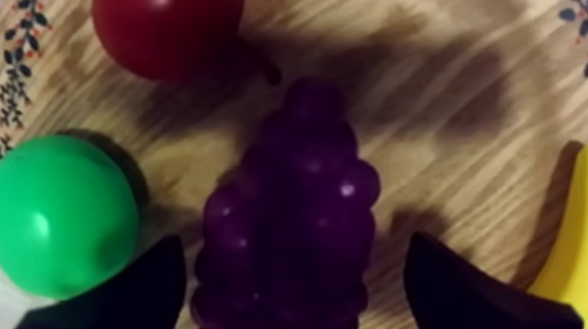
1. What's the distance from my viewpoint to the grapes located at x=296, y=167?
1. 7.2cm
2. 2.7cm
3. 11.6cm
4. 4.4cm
3.
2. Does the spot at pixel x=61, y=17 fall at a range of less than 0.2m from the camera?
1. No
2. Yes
2.
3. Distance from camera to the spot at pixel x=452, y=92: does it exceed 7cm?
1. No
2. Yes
2.
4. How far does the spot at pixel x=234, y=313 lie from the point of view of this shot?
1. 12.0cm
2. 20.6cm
1.
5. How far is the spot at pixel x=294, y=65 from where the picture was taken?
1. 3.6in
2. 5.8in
2.
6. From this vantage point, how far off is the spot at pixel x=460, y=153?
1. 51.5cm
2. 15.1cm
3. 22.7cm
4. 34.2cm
2.
